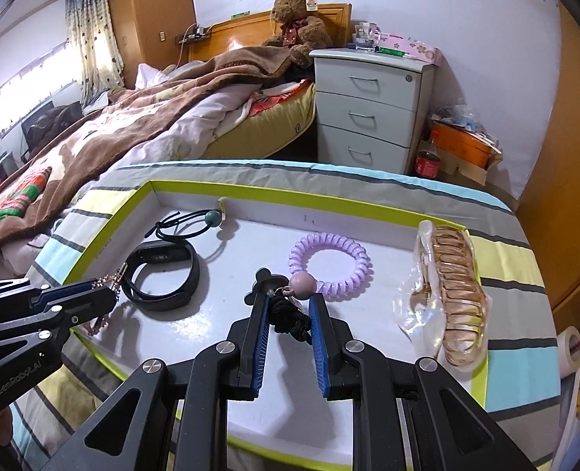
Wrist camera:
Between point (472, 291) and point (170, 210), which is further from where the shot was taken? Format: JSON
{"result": "point (170, 210)"}
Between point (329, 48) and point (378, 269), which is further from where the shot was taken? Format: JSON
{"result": "point (329, 48)"}
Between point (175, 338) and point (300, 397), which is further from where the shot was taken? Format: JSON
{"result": "point (175, 338)"}
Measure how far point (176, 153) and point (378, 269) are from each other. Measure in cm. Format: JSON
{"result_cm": 53.3}
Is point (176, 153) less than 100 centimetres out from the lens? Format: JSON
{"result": true}
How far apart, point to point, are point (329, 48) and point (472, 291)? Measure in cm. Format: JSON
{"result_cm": 112.4}
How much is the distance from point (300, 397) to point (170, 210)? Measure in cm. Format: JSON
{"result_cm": 19.8}
